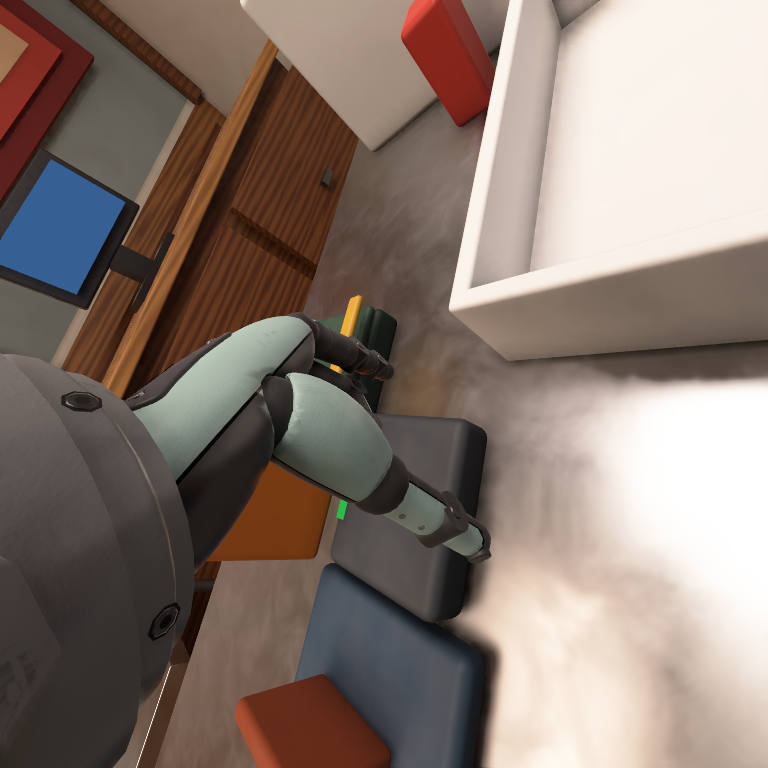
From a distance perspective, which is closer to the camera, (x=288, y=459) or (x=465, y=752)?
(x=288, y=459)

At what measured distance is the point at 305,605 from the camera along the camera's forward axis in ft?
1.23

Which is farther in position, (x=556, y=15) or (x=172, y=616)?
(x=556, y=15)

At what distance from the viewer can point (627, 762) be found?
0.17 meters

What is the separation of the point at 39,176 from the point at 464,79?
179.1 cm

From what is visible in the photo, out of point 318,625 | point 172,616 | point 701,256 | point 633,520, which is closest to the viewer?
point 172,616

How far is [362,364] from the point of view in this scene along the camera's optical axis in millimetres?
158

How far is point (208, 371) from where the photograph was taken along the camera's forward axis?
0.07 meters

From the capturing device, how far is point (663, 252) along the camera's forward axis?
0.15 metres

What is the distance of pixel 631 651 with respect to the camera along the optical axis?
18.2cm

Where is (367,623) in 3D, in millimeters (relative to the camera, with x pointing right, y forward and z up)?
(-14, 274, -204)

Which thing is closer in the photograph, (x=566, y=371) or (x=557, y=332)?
(x=557, y=332)

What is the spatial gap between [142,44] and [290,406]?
3.45m

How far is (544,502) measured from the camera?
238 millimetres

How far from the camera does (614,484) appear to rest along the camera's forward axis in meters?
0.21

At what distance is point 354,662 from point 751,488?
0.30 meters

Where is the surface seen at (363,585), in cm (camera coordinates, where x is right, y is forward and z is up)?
(-1.9, 30.0, -18.8)

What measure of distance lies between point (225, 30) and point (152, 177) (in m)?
1.01

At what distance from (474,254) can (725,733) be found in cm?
28.9

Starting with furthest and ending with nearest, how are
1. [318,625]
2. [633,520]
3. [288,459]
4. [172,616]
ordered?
[318,625] → [633,520] → [288,459] → [172,616]

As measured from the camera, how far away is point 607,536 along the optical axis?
206mm

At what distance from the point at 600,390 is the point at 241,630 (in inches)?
21.09

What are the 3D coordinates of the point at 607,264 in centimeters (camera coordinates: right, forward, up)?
(11.4, 16.4, 6.1)
